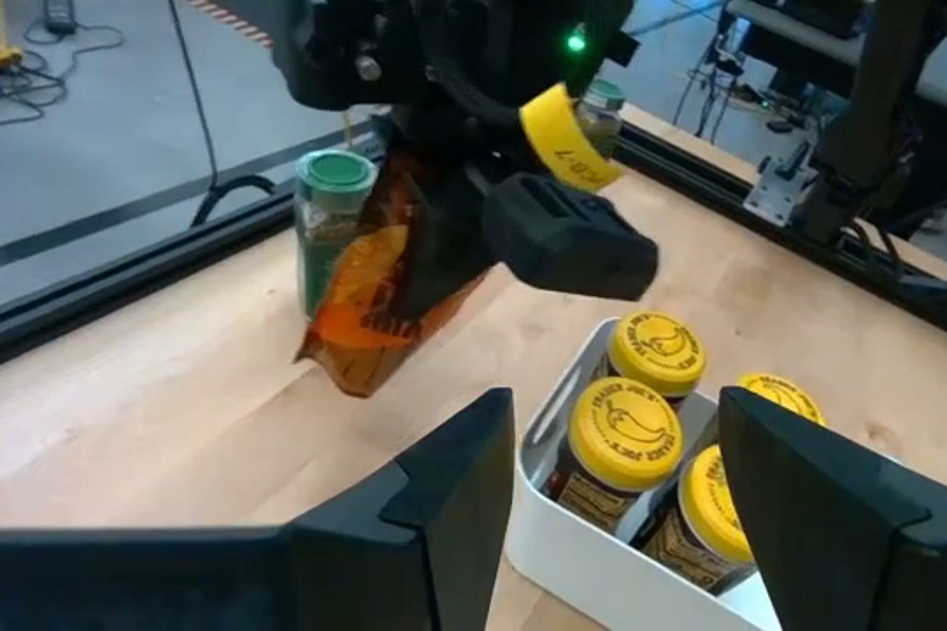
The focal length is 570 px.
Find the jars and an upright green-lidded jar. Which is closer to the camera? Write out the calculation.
Jars: at (633, 430), depth ≈ 23.4 cm
Upright green-lidded jar: at (330, 228), depth ≈ 32.0 cm
Compare the depths: 23.4 < 32.0
Answer: jars
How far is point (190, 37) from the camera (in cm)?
231.1
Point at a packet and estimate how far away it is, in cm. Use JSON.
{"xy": [372, 288], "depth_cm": 23.3}
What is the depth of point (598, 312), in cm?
46.2
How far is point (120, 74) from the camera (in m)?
1.99
